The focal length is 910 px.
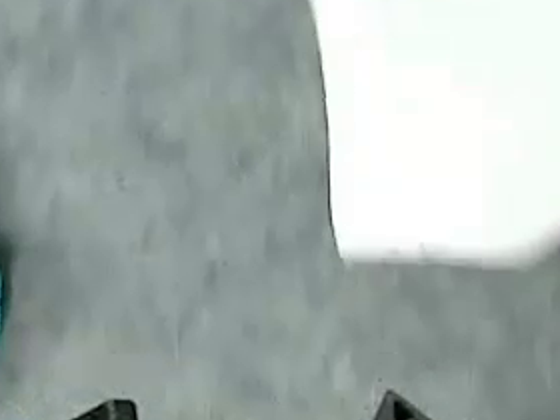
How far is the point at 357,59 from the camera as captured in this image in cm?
22.4

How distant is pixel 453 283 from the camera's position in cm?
24.2

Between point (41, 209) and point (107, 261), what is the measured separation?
0.076 ft

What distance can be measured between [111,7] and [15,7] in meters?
0.026

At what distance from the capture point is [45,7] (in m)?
0.237

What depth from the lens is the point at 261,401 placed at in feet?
0.819

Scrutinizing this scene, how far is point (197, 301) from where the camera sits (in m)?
0.247

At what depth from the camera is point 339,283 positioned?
24.4cm

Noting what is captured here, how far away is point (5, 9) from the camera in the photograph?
23.7 cm

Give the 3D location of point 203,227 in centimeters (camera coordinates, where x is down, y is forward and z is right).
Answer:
(0.4, 24.4, -2.1)

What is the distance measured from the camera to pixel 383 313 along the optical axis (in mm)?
245

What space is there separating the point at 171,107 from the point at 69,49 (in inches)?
1.22

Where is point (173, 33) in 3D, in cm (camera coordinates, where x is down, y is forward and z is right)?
(-4.6, 23.7, -2.8)

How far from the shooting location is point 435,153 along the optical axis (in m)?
0.223

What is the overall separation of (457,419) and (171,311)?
8.2cm

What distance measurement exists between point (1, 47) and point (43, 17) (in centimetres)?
1.4

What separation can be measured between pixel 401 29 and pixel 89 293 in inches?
4.20

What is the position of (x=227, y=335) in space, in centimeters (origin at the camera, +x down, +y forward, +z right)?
(3.4, 24.8, -1.4)
